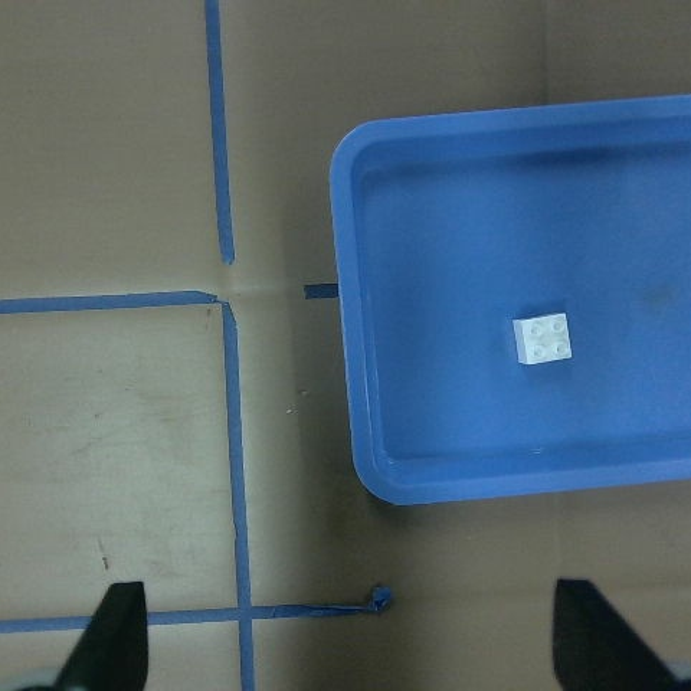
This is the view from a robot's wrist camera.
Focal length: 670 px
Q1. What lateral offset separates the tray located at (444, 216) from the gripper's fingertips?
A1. Right 8.9 cm

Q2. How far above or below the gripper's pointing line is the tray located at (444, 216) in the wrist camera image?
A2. Up 11.6 cm

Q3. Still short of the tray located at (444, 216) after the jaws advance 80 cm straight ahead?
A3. No

